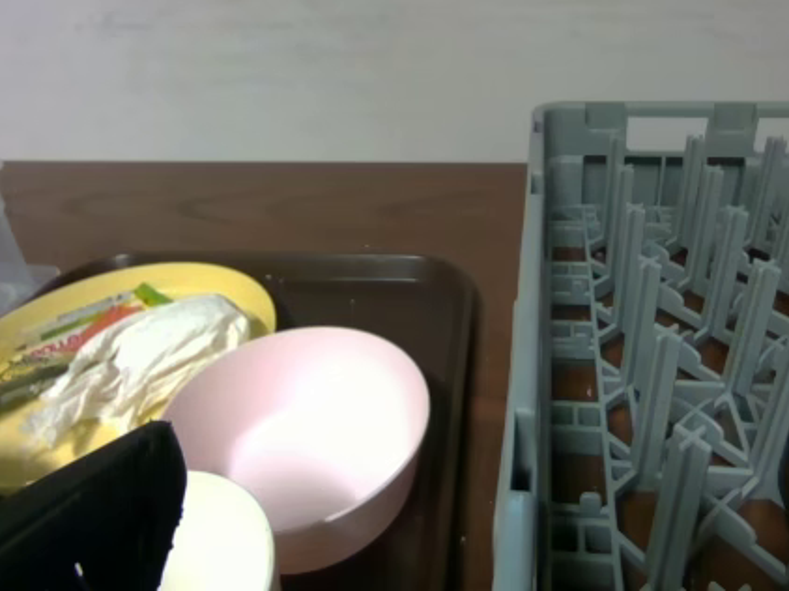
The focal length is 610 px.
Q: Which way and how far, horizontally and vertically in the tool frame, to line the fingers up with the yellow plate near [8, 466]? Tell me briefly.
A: You'd move 8.9in left and 5.7in down.
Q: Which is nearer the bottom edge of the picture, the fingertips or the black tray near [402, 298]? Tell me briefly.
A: The fingertips are closer to the bottom edge than the black tray near [402, 298].
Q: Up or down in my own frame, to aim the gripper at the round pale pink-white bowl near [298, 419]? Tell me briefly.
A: It's down in the gripper's frame.
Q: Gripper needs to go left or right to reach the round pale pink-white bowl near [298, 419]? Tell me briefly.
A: Left, I think.
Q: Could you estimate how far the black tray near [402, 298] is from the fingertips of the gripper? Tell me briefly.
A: I estimate 12.6in.
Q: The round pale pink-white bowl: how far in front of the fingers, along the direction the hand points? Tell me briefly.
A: Around 6.5in to go.
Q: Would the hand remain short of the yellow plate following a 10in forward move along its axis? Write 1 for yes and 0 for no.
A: 0
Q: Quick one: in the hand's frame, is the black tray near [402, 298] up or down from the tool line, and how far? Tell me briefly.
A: The gripper should go 5.1in down.
